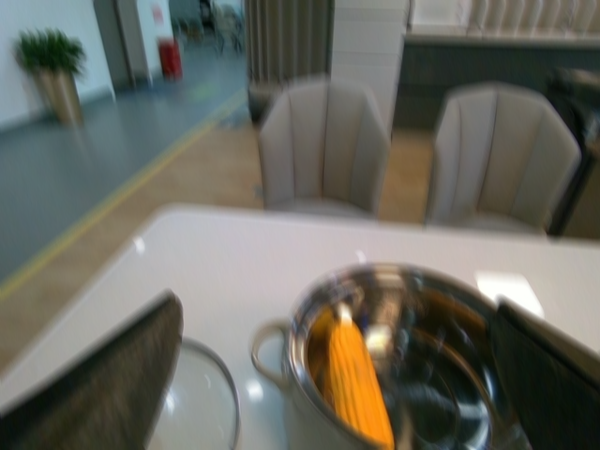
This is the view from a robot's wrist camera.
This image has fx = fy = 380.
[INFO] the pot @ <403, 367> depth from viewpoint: 0.45 meters
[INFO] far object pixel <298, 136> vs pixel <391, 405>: Pixel <298, 136>
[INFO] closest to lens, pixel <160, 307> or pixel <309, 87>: Pixel <160, 307>
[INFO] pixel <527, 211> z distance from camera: 1.38 meters
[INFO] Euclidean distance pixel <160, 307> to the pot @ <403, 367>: 0.42 meters
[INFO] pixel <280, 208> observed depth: 1.51 meters
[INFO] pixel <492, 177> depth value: 1.39 meters
